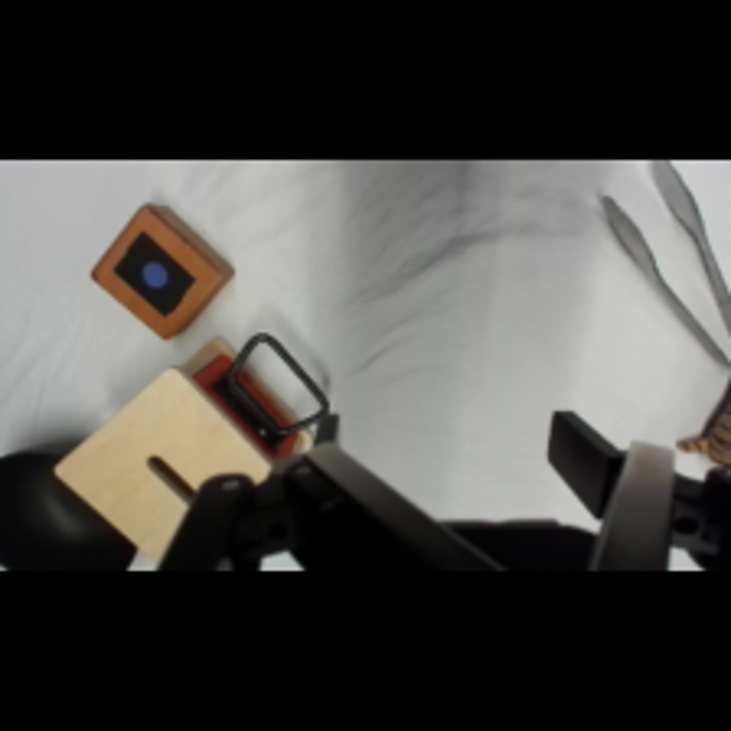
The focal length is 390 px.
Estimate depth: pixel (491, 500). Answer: Approx. 480 millimeters.
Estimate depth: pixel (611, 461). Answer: Approx. 111 millimeters.
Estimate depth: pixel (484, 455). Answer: Approx. 462 millimeters.
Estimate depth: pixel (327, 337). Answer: Approx. 421 millimeters.
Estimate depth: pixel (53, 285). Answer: Approx. 407 millimeters.
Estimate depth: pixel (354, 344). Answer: Approx. 423 millimeters.
